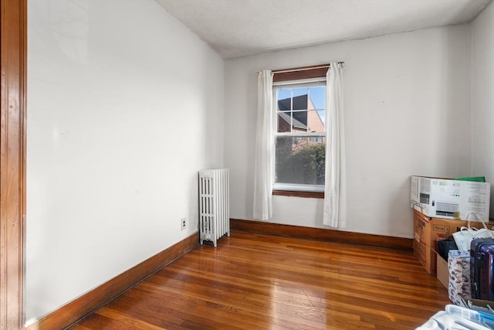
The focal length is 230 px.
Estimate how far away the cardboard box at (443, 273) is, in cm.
201.8
